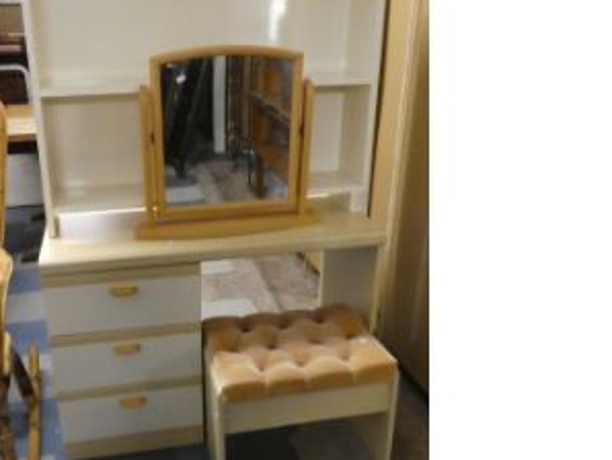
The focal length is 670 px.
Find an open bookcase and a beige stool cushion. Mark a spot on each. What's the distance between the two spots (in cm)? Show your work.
Open bookcase: at (177, 15), depth ~ 206.8 cm
Beige stool cushion: at (292, 354), depth ~ 193.0 cm
Offset across the image ~ 108.0 cm
Depth offset = 206.8 - 193.0 = 13.8 cm
Distance = sqrt(offset across the image**2 + depth offset**2) = sqrt(108.0**2 + 13.8**2) = 108.9 cm
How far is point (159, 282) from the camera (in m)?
1.936
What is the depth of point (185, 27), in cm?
208.4
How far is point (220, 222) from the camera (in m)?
2.070
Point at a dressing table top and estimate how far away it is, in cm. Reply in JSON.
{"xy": [208, 247], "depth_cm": 194.9}
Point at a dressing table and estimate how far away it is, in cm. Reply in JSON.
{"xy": [103, 171], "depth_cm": 220.4}
